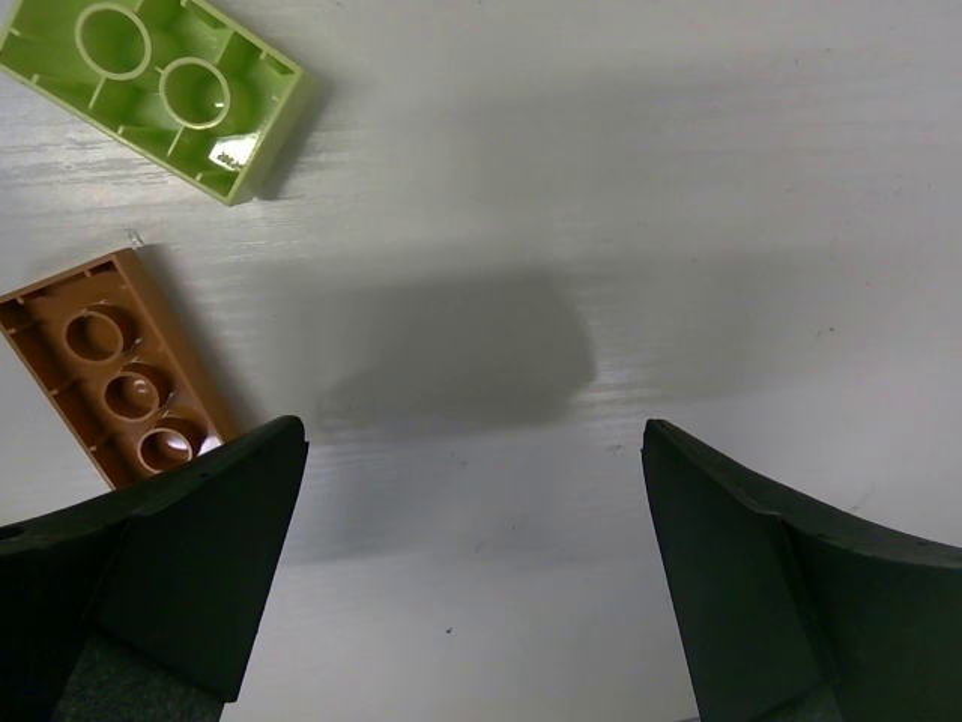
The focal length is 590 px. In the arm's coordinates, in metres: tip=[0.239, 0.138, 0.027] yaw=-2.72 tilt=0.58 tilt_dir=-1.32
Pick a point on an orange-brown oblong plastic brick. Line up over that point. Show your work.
Orange-brown oblong plastic brick: at (95, 331)
Where the gripper would land: (466, 406)
Error right in the image ≈ -0.088 m
Error up in the image ≈ 0.028 m
Image right, in the arm's axes = (cos(yaw), sin(yaw)) = (cos(-2.72), sin(-2.72)) = (-0.912, -0.409)
Image up, in the arm's axes = (-sin(yaw), cos(yaw)) = (0.409, -0.912)
Move = error right × image right + error up × image up = -0.088 × (-0.912, -0.409) + 0.028 × (0.409, -0.912) = (0.092, 0.010) m
Goal = tip + move = (0.239, 0.138) + (0.092, 0.010) = (0.331, 0.148) m
Length of the move = √(0.092² + 0.010²) = 0.093 m
Lined up already (within 0.02 m)? 0.093 ≥ 0.02, so no
